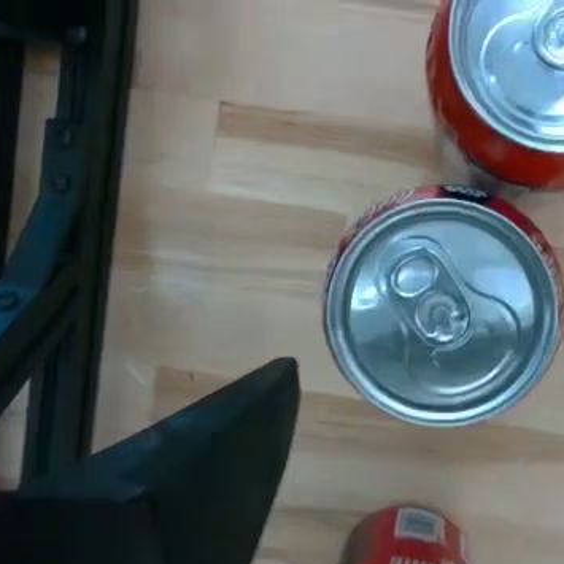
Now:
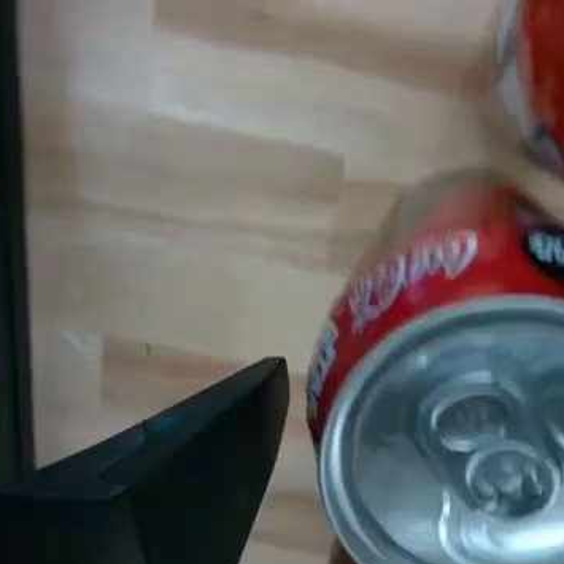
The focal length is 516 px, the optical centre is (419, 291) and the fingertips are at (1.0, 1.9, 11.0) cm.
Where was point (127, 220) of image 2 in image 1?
[183, 270]
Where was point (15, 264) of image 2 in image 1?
[97, 307]
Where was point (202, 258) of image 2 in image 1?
[237, 297]
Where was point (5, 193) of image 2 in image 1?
[99, 250]
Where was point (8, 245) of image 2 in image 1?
[95, 291]
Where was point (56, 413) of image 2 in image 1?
[111, 440]
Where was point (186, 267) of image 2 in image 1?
[225, 305]
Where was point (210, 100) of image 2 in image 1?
[250, 180]
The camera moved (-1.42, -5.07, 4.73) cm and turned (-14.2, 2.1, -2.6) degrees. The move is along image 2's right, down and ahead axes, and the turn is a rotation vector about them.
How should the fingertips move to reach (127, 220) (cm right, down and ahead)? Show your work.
Match in image 1: (183, 270)
Lens distortion: small
Without the rotation = (183, 270) rotated by (14.2, -2.1, 2.6) degrees = (153, 124)
Shift in y = 124 - 220 = -96 px
Pixels from centre = 124 - 291 = -167 px
Depth = (focal length * move down - pixels from centre * move ahead) / shift = (516 * (-5.07) - (-167) * 4.73) / (-96) = (-2616.12 - (-789.91)) / (-96) = -1826.21 / (-96) = 19.0 cm
Right of the camera = (x - centre x) * depth / focal length = (127 - 419) * 19.0 / 516 = -10.8 cm
Down from the camera = (y - centre y) * depth / focal length = (220 - 291) * 19.0 / 516 = -2.6 cm
From the fingertips = (right, down, depth) - fingertips = (-10.8, -2.6, 19.0) - (1.0, 1.9, 11.0) = (-11.8, -4.5, 8.0) cm
Between the fingers? no
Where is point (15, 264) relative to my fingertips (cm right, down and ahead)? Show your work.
Match in image 1: (97, 307)
Lens distortion: small
Without the rotation = (97, 307) rotated by (14.2, -2.1, 2.6) degrees = (63, 160)
Shift in y = 160 - 264 = -104 px
Pixels from centre = 160 - 291 = -131 px
Depth = (focal length * move down - pixels from centre * move ahead) / shift = (516 * (-5.07) - (-131) * 4.73) / (-104) = (-2616.12 - (-619.63)) / (-104) = -1996.49 / (-104) = 19.2 cm
Right of the camera: about -15.2 cm
Down from the camera: about -1.0 cm
From the fingertips = (right, down, depth) - fingertips = (-15.2, -1.0, 19.2) - (1.0, 1.9, 11.0) = (-16.2, -2.9, 8.2) cm
Between the fingers? no
